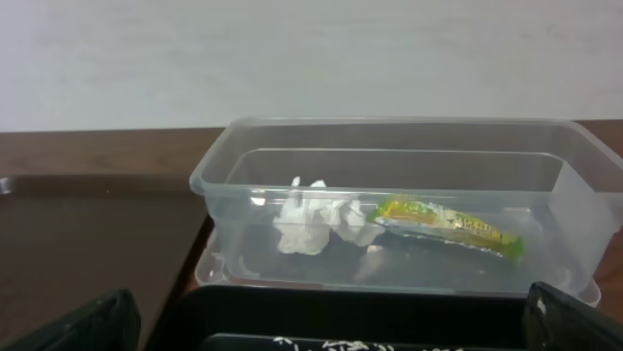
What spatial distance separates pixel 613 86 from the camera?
560mm

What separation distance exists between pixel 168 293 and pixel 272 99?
0.357 metres

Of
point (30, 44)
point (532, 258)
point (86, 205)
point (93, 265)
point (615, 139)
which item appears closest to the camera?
point (532, 258)

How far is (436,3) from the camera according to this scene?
52.0 cm

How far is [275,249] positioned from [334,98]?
337 millimetres

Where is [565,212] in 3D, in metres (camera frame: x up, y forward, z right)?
(-0.031, 0.316, 0.211)

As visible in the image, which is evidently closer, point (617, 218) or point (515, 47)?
point (617, 218)

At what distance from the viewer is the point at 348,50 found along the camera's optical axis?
55.6cm

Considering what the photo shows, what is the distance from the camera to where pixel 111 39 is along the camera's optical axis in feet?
1.862

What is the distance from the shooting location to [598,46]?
53.5cm

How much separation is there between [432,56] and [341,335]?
1.394ft

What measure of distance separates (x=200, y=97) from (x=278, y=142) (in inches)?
10.85

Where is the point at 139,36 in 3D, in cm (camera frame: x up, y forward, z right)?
(19.8, 56.3, -24.6)

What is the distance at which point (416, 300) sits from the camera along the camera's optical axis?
26.1cm

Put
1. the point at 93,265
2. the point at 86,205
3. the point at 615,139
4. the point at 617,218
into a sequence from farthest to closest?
the point at 615,139, the point at 86,205, the point at 93,265, the point at 617,218

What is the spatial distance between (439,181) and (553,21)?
0.327m

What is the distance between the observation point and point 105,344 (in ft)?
0.278

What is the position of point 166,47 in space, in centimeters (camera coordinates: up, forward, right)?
(18.4, 56.9, -20.8)

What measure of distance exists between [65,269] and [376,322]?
278 millimetres

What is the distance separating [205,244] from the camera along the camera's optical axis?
37.6 cm

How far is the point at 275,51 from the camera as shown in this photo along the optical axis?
56.3 centimetres

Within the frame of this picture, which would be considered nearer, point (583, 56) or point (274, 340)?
point (274, 340)

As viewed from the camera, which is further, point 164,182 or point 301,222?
point 164,182
